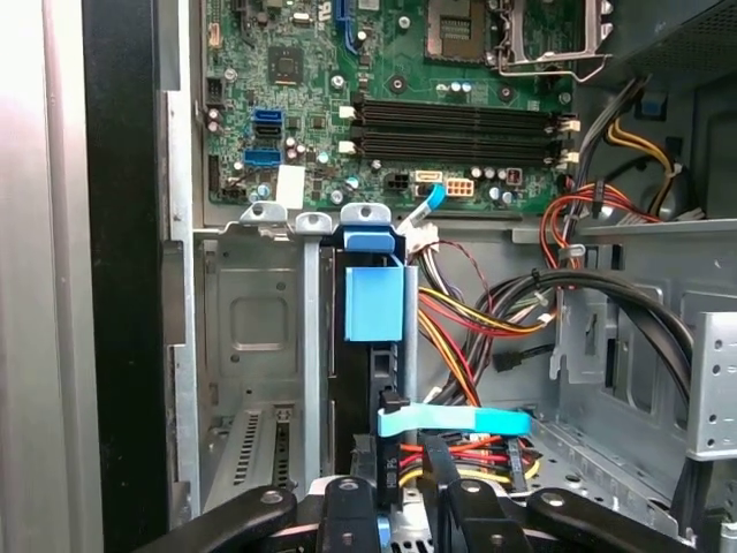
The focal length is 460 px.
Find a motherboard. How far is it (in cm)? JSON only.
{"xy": [341, 100], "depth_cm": 28.9}
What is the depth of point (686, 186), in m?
0.34
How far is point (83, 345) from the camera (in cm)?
29.3
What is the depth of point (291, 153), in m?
0.28
